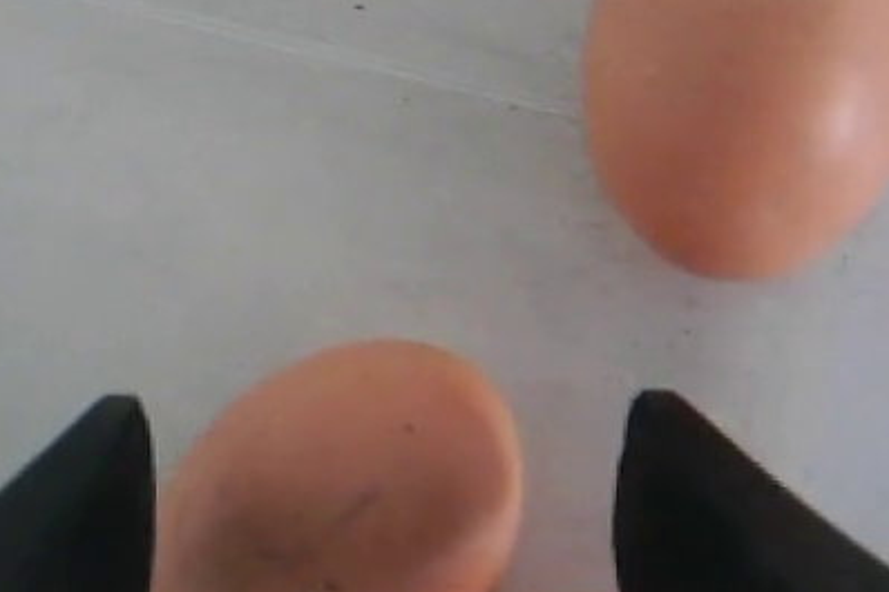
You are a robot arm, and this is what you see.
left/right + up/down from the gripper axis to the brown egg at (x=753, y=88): 4.5 centimetres to the right and 3.6 centimetres up.
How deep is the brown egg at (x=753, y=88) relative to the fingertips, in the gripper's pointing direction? Around 2.7 centimetres.
